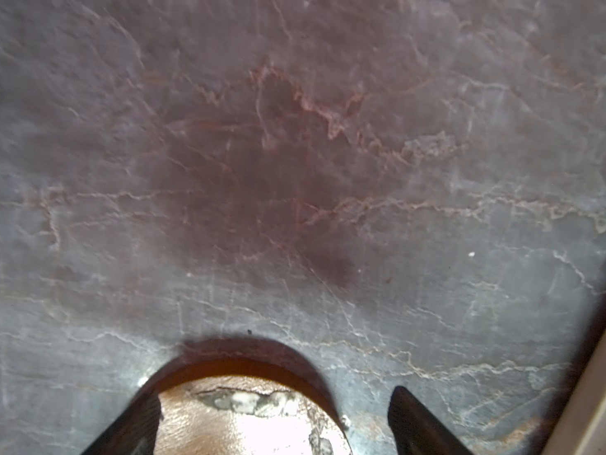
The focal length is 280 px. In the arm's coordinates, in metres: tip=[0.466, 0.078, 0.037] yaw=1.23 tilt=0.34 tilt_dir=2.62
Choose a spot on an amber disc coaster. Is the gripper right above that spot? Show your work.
Amber disc coaster: pixel (245, 445)
Where the gripper would land: (269, 380)
Gap right in the picture ≈ -0.010 m
Gap up in the picture ≈ -0.027 m
Picture right, in the arm's axes = (cos(yaw), sin(yaw)) = (cos(1.23), sin(1.23)) = (0.334, 0.942)
Picture up, in the arm's axes = (-sin(yaw), cos(yaw)) = (-0.942, 0.334)
Move = gap right × picture right + gap up × picture up = -0.010 × (0.334, 0.942) + (-0.027) × (-0.942, 0.334) = (0.022, -0.018) m
Target = tip + move = (0.466, 0.078) + (0.022, -0.018) = (0.488, 0.060) m
Distance to move = √(0.022² + (-0.018)²) = 0.028 m
Lined up (within 0.02 m)? 0.028 ≥ 0.02, so no
